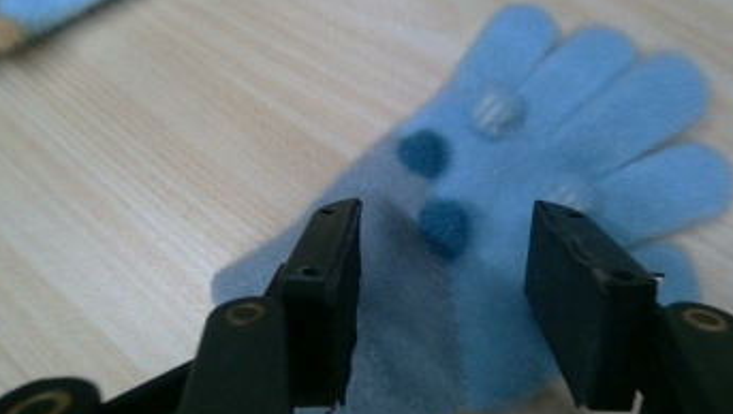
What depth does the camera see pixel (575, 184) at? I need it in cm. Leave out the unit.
11
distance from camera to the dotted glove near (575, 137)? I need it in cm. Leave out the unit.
11
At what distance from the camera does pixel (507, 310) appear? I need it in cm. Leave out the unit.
10
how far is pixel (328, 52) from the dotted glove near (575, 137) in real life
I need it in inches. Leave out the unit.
3
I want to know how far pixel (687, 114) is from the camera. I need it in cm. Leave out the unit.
11
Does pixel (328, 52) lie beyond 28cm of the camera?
no
